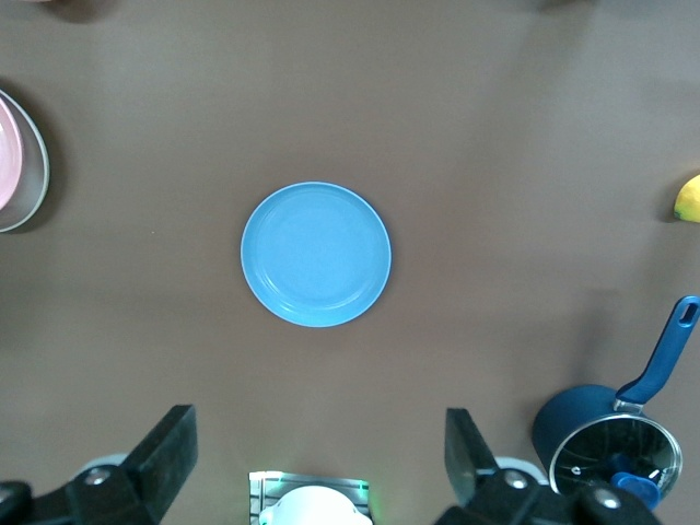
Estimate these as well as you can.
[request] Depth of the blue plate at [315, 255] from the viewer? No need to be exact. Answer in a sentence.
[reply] I'd say 58 cm.
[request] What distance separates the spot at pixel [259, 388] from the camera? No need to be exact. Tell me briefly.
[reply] Depth: 64 cm.
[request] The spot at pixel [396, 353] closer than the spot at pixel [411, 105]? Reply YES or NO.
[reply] NO
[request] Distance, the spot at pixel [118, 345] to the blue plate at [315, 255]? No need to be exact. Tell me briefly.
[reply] Approximately 33 cm.
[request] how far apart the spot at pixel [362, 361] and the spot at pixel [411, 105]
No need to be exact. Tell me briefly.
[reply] 36 cm or so.
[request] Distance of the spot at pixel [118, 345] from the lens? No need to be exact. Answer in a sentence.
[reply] The depth is 63 cm.
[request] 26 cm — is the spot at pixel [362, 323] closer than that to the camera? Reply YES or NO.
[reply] NO
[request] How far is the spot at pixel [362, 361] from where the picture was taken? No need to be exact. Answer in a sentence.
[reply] It's roughly 62 cm from the lens.
